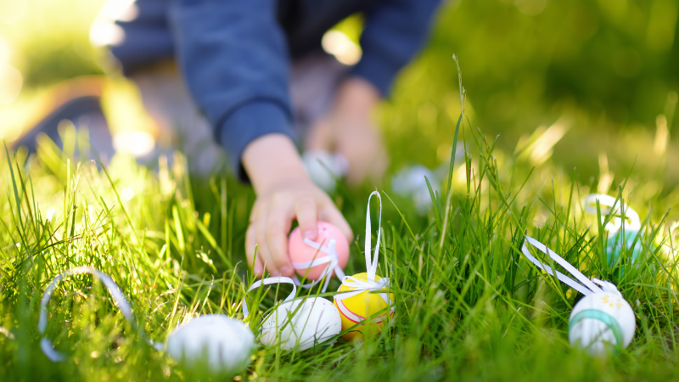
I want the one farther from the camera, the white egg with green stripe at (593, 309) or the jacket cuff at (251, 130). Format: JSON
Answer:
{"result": "jacket cuff"}
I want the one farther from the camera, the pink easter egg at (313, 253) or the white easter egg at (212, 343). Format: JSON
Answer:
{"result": "pink easter egg"}
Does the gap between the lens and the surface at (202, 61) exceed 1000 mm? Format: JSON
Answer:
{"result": false}
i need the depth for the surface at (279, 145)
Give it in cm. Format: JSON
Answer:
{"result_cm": 55.6}
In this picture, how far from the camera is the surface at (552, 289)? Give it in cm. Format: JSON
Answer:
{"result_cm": 43.6}
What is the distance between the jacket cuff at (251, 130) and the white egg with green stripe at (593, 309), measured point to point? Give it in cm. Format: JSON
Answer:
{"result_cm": 32.1}
